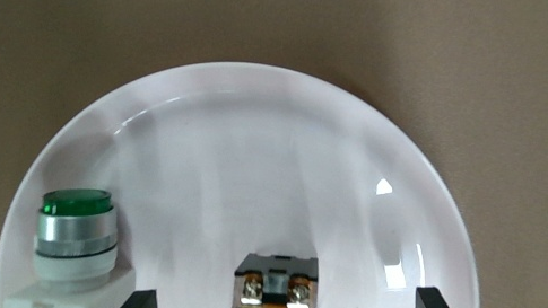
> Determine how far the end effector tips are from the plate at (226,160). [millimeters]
From the fingertips, the distance to the plate at (226,160) comes to 57 mm.
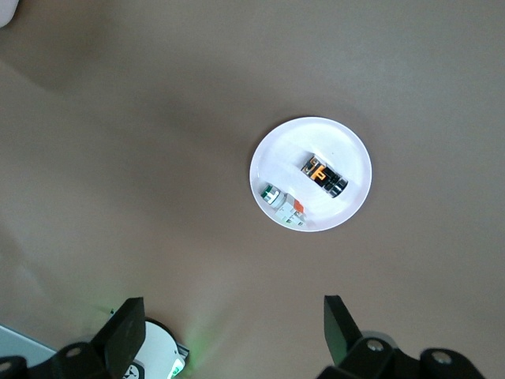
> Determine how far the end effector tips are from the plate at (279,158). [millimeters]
From the fingertips, the distance to the plate at (279,158) comes to 337 mm.
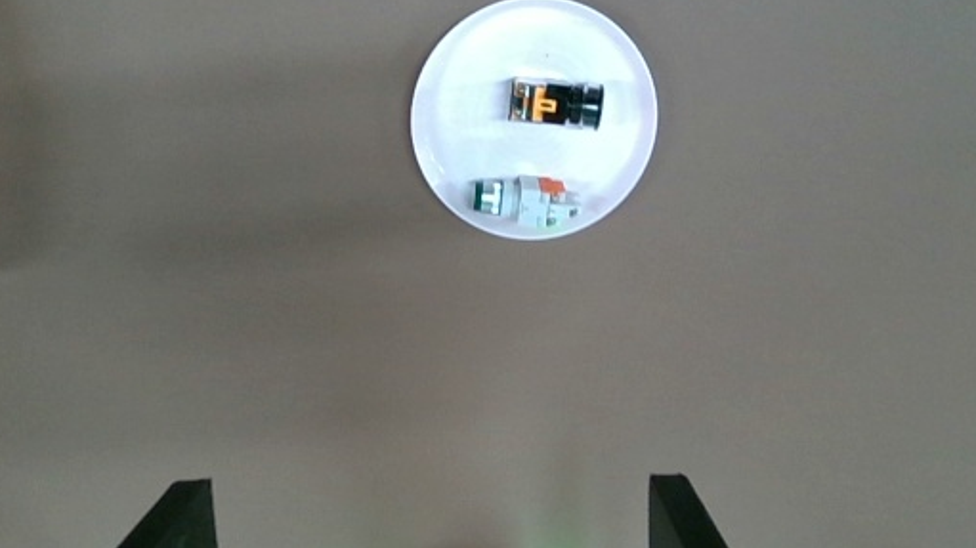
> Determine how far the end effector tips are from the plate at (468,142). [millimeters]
From the fingertips, the distance to the plate at (468,142) comes to 426 mm.
